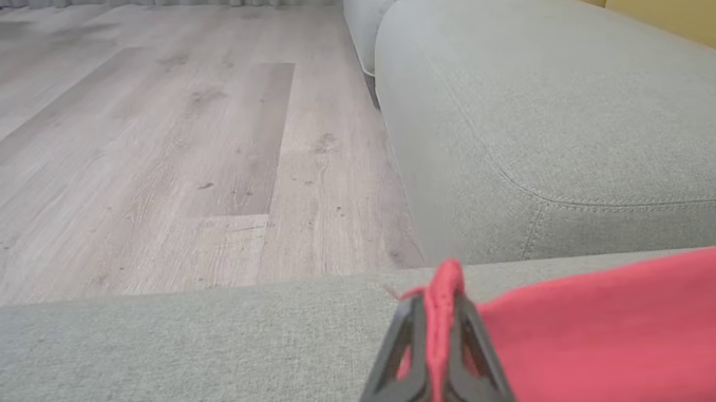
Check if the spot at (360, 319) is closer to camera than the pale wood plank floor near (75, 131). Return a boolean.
True
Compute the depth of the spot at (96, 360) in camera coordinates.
233 mm
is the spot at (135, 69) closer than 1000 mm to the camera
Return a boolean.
False
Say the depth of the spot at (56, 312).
270 mm
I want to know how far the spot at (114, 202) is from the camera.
1161 mm
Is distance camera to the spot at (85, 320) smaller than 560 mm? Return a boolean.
True
